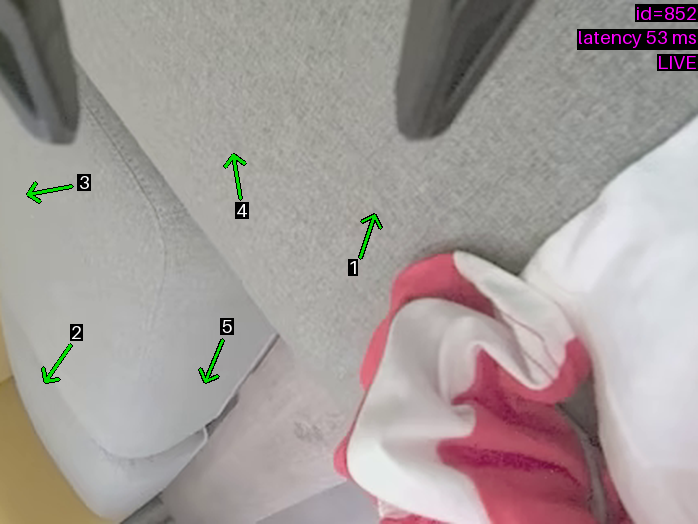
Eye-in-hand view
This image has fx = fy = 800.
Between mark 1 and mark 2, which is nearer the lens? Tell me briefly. Going with mark 1.
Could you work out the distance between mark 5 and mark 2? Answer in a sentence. They're about 72.5 centimetres apart.
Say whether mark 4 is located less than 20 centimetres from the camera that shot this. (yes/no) no
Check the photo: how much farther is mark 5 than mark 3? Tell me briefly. by 32.9 centimetres
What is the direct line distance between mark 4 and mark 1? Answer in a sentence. It's about 9.1 centimetres.
